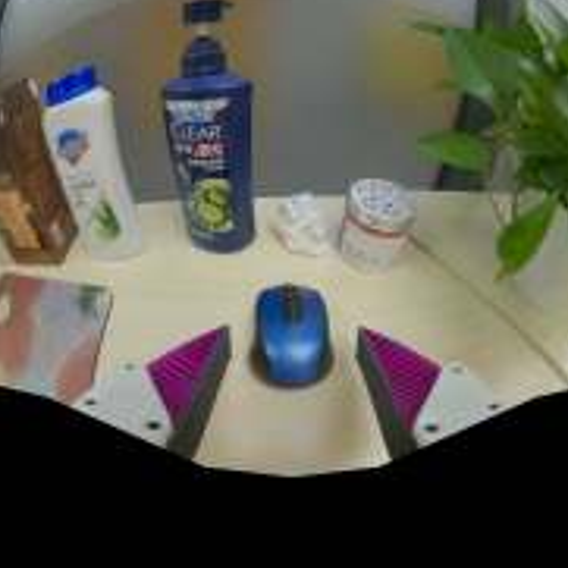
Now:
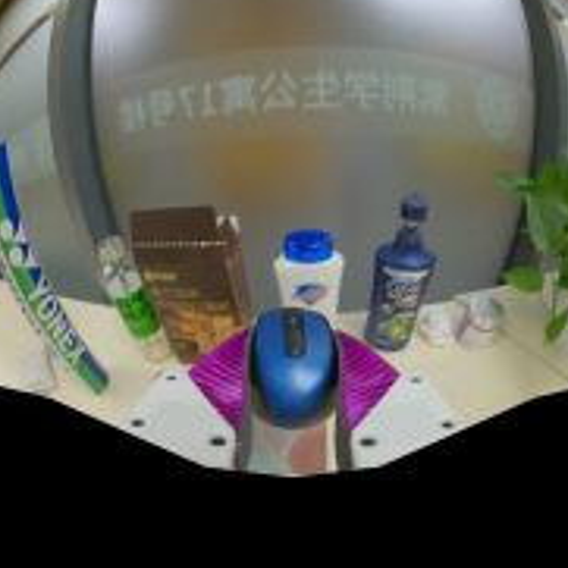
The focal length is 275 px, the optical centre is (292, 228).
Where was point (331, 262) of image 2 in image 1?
[89, 97]
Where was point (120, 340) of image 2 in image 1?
out of view
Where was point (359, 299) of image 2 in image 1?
hidden
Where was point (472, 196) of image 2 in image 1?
[380, 61]
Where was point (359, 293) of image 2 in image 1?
hidden
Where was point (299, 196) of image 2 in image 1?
[138, 61]
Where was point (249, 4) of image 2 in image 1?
out of view
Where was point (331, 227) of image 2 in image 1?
hidden
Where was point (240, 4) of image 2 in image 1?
out of view
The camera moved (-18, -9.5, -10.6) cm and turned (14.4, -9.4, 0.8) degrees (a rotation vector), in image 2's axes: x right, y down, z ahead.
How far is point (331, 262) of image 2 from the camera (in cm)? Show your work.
In image 1: (89, 97)
Lens distortion: too large to triangulate
Depth ≈ 30.3 cm
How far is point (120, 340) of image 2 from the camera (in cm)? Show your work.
In image 1: out of view, so can't triangulate
Depth ≈ 40.4 cm
